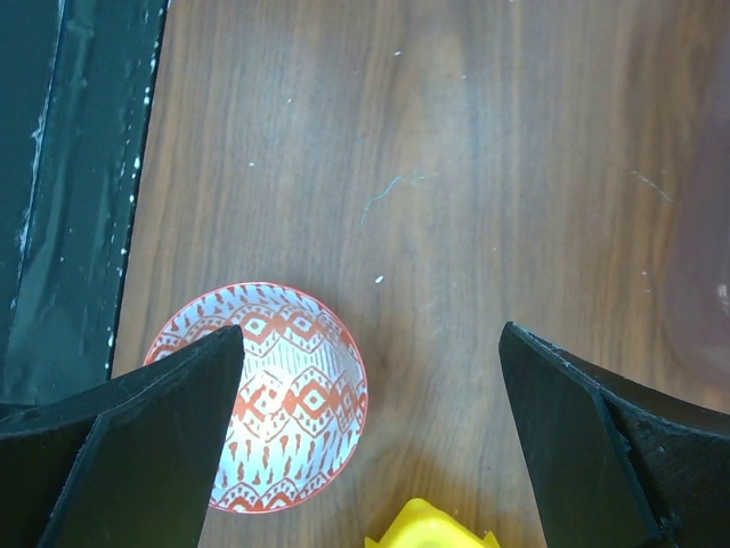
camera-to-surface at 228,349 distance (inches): 5
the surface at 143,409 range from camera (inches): 3
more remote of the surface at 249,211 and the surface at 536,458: surface at 249,211
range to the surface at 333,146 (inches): 12
